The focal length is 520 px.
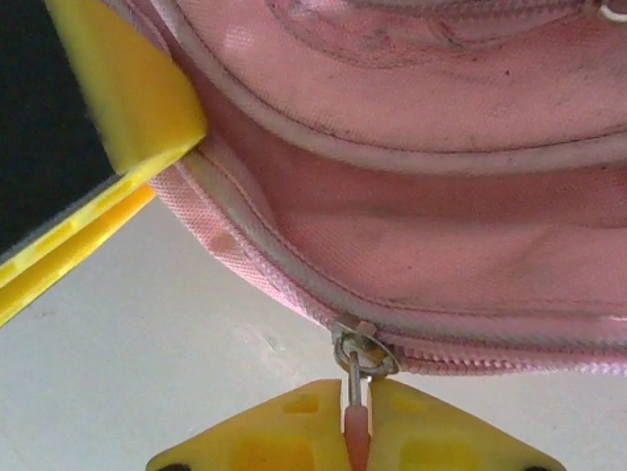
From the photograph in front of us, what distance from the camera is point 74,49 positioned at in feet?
0.265

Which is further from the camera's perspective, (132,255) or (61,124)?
(132,255)

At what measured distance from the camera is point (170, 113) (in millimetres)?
98

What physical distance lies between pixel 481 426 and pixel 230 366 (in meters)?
0.126

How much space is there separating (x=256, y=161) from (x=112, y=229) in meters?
0.041

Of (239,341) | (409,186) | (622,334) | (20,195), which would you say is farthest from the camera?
(239,341)

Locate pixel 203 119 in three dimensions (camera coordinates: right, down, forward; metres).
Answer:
(-0.024, -0.026, 0.114)

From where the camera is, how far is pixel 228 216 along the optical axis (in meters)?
0.120

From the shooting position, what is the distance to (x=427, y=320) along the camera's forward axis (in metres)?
0.103

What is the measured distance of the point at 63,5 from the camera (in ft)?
0.266

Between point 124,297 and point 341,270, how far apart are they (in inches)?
4.61

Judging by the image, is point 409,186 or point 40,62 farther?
point 409,186

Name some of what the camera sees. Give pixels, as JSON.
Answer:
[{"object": "student bag", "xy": [483, 211]}]

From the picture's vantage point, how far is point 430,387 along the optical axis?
16.0 cm

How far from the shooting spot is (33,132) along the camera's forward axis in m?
0.075

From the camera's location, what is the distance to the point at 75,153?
78 mm

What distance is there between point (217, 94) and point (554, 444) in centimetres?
13.5

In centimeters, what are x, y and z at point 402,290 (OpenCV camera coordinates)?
(1.9, 1.2, 11.1)
